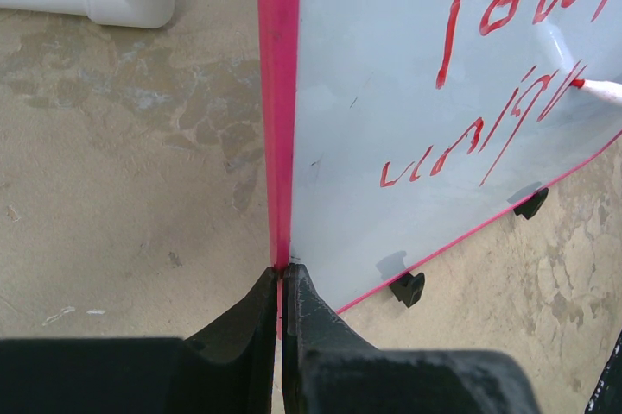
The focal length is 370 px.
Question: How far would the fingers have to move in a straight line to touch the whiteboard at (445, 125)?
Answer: around 79 mm

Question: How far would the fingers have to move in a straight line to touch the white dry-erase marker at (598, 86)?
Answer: around 168 mm

